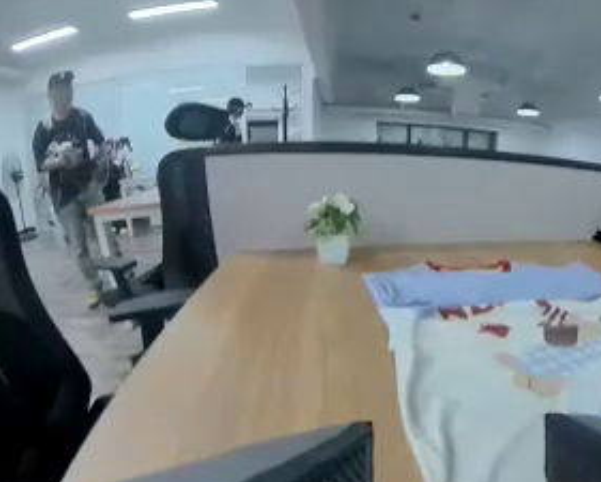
Query: Compute the depth of the spot at (x=364, y=390) in camera coordinates. Answer in millimeters. A rough figure will do.
Result: The spot at (x=364, y=390) sits about 311 mm away.
Query: Checking: how far is the spot at (x=527, y=268) from my camera right now, in millimeters? A rough figure will do.
Result: The depth is 534 mm.
Query: The spot at (x=527, y=326) and the spot at (x=242, y=163): which one is nearer to the camera?
Result: The spot at (x=527, y=326) is closer to the camera.
Query: Find the distance between the spot at (x=550, y=285) and the camera. Answer in millimeters. A rough figure will do.
Result: The spot at (x=550, y=285) sits about 424 mm away.
Query: Of the spot at (x=176, y=181) and the spot at (x=514, y=311), which sits deeper in the scene?
Result: The more distant is the spot at (x=176, y=181).
Query: Compute the norm of the vector from the spot at (x=527, y=326) to the spot at (x=550, y=285). Answer in millimeters. A rough figure will do.
Result: My estimate is 144 mm.
